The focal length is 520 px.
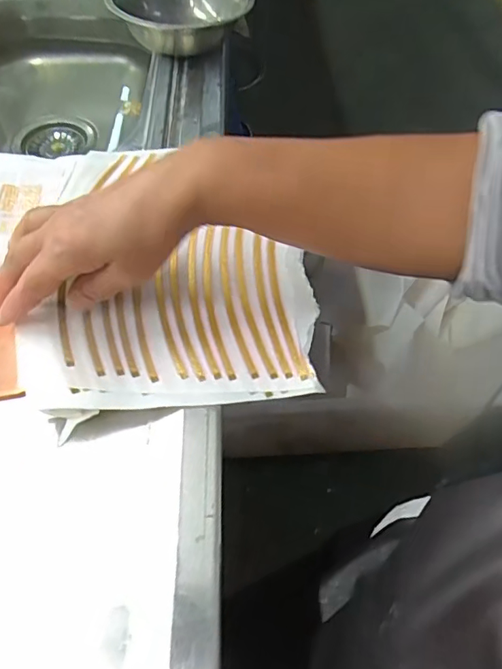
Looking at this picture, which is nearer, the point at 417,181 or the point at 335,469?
the point at 417,181

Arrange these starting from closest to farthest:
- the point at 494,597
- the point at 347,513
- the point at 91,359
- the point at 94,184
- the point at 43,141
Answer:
the point at 494,597 → the point at 91,359 → the point at 94,184 → the point at 43,141 → the point at 347,513

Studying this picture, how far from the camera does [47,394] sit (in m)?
0.309

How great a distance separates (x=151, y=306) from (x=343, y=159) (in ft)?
0.539

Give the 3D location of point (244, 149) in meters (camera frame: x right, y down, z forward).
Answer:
(-0.004, -0.104, 0.287)

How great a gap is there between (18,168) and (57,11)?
1.522 ft

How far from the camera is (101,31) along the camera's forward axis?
0.763 m

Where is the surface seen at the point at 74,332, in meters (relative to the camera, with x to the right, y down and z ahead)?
(-0.116, -0.002, 0.337)

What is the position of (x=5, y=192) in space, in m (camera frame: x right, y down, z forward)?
(-0.205, -0.119, 0.426)

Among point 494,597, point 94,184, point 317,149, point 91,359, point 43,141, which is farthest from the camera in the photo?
point 43,141

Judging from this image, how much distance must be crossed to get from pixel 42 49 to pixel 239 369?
715mm

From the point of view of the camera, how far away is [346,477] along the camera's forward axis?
1.020 m

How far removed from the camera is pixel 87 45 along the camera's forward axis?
77.7 cm

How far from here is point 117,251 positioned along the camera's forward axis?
0.291m

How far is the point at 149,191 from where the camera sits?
277 mm

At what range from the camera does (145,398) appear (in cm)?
32.2

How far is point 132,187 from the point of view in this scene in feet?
0.932

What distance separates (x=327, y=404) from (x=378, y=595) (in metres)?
0.517

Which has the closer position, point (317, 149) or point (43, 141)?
point (317, 149)

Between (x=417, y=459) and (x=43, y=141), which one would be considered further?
(x=417, y=459)

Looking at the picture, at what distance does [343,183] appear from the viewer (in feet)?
0.975

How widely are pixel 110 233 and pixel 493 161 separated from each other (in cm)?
21.0

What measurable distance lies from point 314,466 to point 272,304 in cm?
72.5
